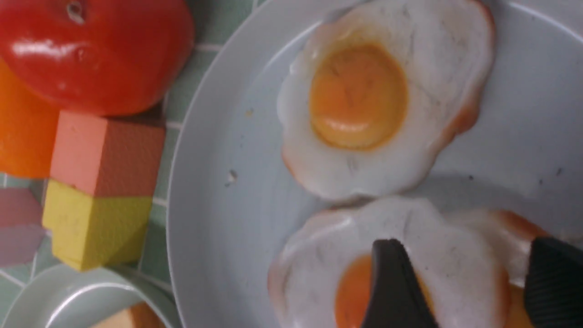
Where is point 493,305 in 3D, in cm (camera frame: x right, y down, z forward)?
(5.5, 3.8, 11.8)

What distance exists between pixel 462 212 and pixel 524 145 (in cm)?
2.9

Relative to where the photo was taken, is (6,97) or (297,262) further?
(6,97)

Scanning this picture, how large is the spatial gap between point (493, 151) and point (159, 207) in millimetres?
163

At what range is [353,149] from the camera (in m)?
0.157

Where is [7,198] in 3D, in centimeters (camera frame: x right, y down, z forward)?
(-18.2, 1.7, 25.7)

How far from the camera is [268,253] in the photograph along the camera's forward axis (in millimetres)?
180

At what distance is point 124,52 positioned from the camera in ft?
0.522

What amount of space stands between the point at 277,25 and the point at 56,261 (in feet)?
0.662

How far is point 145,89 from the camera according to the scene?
0.177 meters

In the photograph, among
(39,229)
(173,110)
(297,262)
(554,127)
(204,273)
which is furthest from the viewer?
(39,229)

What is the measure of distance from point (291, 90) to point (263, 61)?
0.020 meters

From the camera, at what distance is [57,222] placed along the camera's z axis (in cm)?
20.0

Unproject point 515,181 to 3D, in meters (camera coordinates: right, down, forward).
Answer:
(0.069, 0.003, 0.134)

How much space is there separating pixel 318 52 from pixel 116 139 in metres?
0.103

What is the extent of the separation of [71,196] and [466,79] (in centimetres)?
17.8

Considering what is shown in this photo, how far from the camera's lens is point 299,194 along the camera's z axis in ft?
0.567

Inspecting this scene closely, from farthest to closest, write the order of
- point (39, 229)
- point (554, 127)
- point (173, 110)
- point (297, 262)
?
point (39, 229), point (173, 110), point (297, 262), point (554, 127)

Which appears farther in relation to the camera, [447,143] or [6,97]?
[6,97]

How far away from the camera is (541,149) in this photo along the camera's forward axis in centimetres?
13.2

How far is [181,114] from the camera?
0.694 ft

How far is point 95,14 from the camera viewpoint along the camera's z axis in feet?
0.499

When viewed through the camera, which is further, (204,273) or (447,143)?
(204,273)
